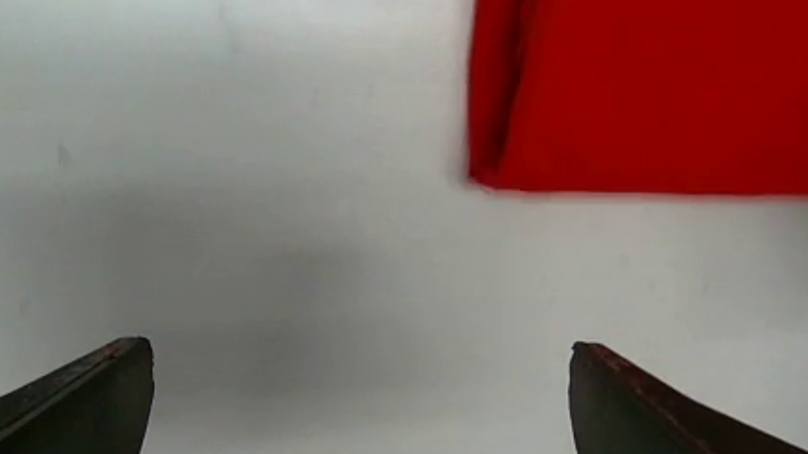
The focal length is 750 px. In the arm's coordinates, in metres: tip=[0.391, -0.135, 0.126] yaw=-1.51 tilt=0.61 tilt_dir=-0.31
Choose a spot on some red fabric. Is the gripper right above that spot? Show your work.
Red fabric: at (738, 0)
Going straight down, the gripper lands at: (289, 221)
Offset right in the image ≈ 0.146 m
Offset up in the image ≈ 0.071 m
Image right, in the arm's axes = (cos(yaw), sin(yaw)) = (cos(-1.51), sin(-1.51)) = (0.061, -0.998)
Image up, in the arm's axes = (-sin(yaw), cos(yaw)) = (0.998, 0.061)
Move = offset right × image right + offset up × image up = 0.146 × (0.061, -0.998) + 0.071 × (0.998, 0.061) = (0.080, -0.141) m
Goal = tip + move = (0.391, -0.135) + (0.080, -0.141) = (0.471, -0.276) m
Distance to move = √(0.080² + (-0.141)²) = 0.162 m
Lined up (within 0.02 m)? 0.162 ≥ 0.02, so no
